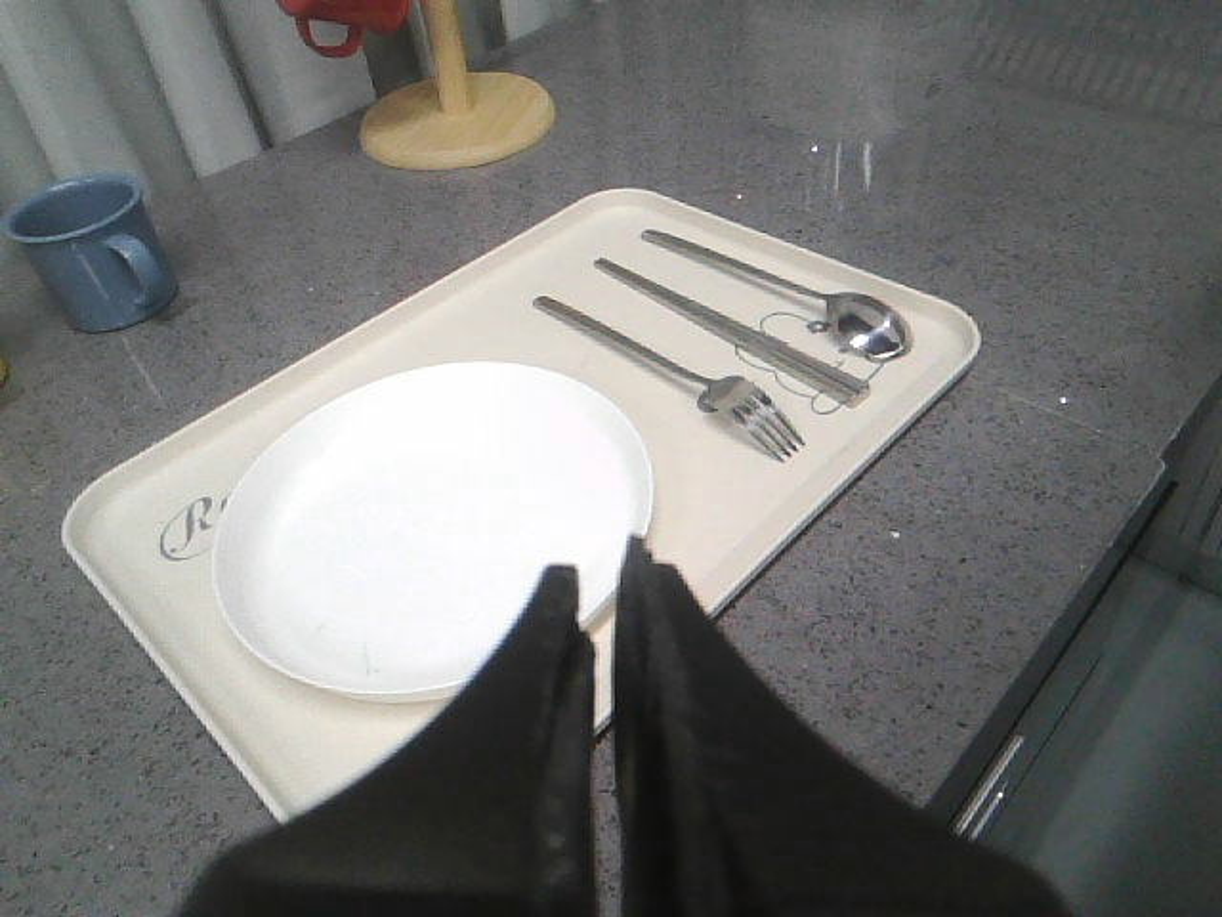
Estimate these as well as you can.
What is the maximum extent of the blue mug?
0.096 meters
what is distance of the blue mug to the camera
0.517 meters
